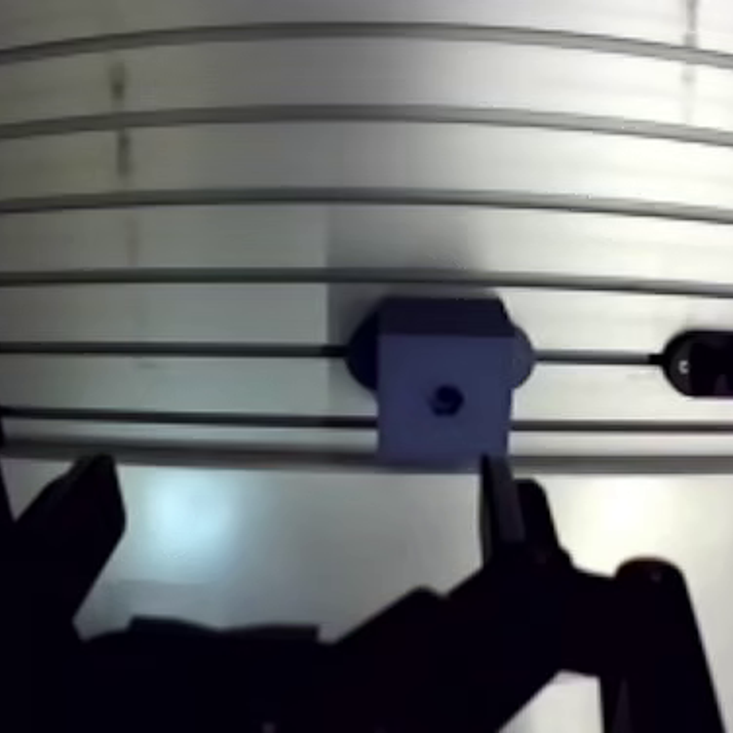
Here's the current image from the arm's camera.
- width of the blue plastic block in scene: 7.7 centimeters
